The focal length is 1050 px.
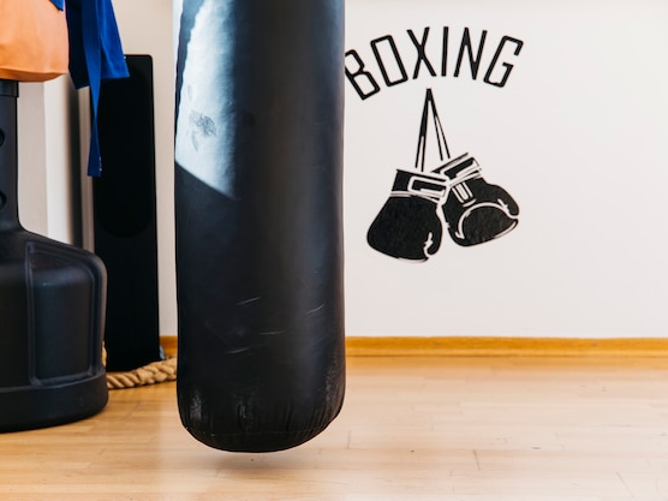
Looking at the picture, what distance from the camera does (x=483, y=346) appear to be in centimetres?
334

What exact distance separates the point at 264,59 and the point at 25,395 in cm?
109

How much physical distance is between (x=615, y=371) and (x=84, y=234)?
168cm

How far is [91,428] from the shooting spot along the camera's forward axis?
2389 millimetres

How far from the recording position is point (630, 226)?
10.9 ft

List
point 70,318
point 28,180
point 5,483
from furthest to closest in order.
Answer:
1. point 28,180
2. point 70,318
3. point 5,483

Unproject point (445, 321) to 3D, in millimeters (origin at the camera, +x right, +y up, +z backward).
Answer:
(354, -226, -3356)

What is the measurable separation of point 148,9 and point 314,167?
1.78 metres

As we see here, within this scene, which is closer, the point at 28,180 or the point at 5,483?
the point at 5,483

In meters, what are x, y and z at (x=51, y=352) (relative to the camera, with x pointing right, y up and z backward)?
(-0.65, -0.23, -2.41)

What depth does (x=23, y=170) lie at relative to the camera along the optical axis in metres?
3.01

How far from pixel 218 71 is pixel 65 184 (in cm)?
158

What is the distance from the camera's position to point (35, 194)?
300cm

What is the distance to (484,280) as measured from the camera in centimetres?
335

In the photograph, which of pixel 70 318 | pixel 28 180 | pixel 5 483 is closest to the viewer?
pixel 5 483

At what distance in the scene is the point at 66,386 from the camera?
2.44 meters

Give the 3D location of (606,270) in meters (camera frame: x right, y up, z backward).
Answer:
(0.86, -0.06, -3.32)

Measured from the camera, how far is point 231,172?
172cm

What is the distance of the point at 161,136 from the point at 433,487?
6.01 feet

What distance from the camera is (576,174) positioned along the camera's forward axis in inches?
130

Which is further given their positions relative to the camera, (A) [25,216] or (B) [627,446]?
(A) [25,216]

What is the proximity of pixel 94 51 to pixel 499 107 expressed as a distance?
1308 millimetres

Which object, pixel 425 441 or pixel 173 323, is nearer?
pixel 425 441
